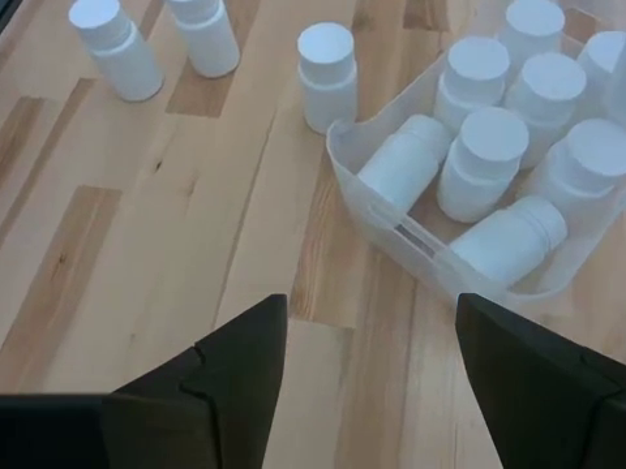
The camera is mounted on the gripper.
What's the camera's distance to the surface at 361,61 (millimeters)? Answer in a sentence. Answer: The camera sees the surface at 361,61 at a depth of 348 mm.
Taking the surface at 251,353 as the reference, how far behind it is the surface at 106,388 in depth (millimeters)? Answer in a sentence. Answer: The distance from the camera to the surface at 106,388 exceeds that to the surface at 251,353 by 185 mm.
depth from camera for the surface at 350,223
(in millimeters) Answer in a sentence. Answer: The range from the camera to the surface at 350,223 is 290 mm.
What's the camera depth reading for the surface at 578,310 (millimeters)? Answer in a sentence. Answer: From where the picture was taken, the surface at 578,310 is about 251 mm away.
